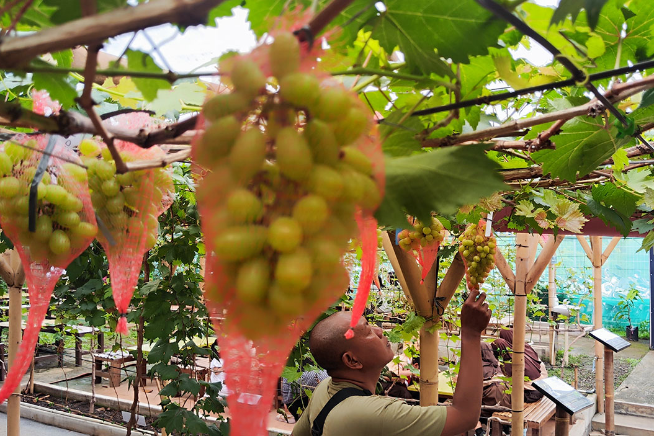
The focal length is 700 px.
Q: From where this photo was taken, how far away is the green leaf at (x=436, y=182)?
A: Approximately 0.56 meters
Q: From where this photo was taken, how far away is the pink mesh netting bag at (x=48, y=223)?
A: Approximately 0.77 meters
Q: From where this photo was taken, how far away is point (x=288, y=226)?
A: Approximately 0.44 meters
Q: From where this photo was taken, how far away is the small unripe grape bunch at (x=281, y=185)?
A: Approximately 0.46 meters
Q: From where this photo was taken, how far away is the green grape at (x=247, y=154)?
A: Approximately 0.44 meters
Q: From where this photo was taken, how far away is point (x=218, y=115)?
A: Approximately 0.46 meters
